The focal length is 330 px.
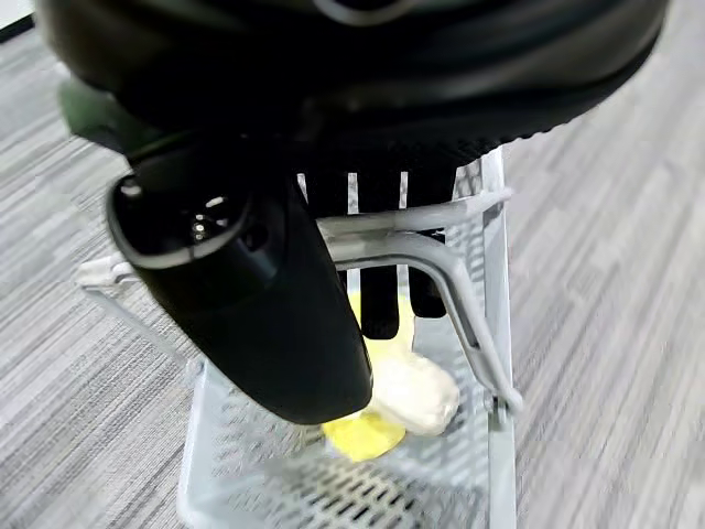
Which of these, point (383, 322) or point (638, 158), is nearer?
point (383, 322)

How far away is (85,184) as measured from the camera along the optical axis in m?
0.968

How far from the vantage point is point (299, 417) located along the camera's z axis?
8.6cm

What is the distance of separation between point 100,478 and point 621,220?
114.5 centimetres

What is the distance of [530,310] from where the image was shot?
0.650 m

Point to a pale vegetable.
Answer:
(384,407)

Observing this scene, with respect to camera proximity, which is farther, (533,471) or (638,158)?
(638,158)

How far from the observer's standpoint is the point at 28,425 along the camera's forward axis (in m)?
0.616

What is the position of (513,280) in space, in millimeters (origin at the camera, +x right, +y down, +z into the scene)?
(337, 10, 687)

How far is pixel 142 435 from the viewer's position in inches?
23.28

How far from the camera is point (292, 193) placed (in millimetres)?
58

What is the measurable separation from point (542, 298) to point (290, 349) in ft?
2.341

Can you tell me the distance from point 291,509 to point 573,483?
45.5cm

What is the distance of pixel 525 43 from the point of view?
0.042 m

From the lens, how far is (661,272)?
0.670 m

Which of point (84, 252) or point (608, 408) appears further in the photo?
point (84, 252)

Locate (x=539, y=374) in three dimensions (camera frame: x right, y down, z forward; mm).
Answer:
(333, 175, 588)

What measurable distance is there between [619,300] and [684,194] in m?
0.366
